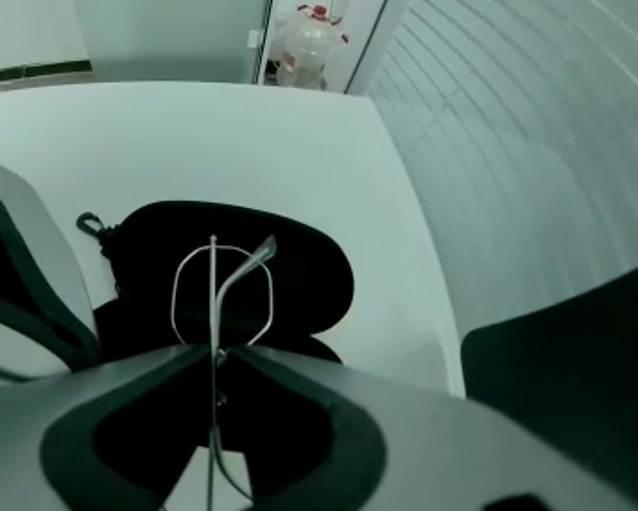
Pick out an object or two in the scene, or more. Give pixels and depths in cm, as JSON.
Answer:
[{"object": "case", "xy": [301, 260], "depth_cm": 18.6}]

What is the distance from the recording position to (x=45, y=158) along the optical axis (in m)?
0.16

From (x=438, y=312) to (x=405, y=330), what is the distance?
0.123 ft

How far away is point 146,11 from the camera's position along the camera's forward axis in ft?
2.24

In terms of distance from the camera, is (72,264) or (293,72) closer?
(72,264)

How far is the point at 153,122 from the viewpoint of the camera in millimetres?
210

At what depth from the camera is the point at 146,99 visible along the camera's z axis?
0.22m

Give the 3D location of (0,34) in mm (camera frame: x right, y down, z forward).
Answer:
(-1420, -1059, 414)

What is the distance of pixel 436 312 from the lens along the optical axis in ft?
0.79

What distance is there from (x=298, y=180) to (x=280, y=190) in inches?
0.88

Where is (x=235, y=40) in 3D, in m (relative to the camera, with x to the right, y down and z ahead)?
(-0.304, -0.956, 0.939)

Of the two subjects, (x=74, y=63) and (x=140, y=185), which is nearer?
(x=140, y=185)

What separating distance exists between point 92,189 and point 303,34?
1326 millimetres

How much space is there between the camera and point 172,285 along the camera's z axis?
15.2 centimetres

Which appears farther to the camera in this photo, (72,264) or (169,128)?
(169,128)

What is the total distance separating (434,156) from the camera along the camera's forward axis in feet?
0.83

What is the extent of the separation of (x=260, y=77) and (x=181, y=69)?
39.8 cm

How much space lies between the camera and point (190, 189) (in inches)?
7.92
